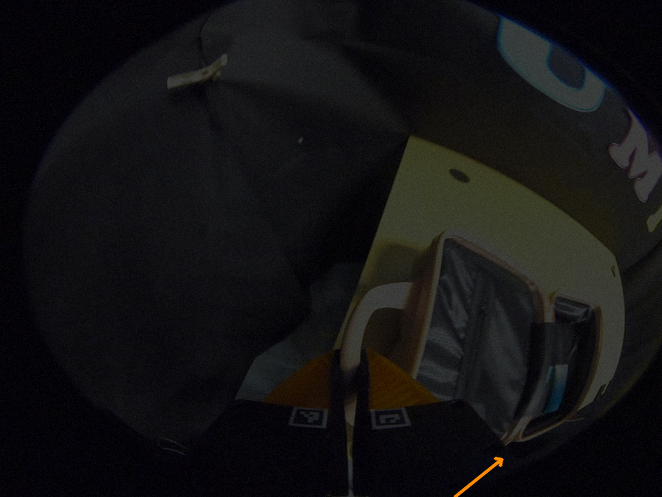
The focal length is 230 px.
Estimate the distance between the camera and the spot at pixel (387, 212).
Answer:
Approximately 36.3 centimeters.
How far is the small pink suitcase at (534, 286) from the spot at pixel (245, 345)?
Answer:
Approximately 77.3 centimeters.
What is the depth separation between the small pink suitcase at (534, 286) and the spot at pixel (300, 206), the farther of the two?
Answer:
Approximately 31.6 centimeters.
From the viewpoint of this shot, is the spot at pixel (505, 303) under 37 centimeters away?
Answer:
Yes.
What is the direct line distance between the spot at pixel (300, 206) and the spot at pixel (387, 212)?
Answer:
Approximately 24.4 centimeters.
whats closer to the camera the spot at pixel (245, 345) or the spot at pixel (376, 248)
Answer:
The spot at pixel (376, 248).
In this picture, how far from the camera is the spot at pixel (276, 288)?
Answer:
Approximately 57.6 centimeters.
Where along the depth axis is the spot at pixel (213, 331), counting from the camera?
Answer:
Approximately 48.4 centimeters.
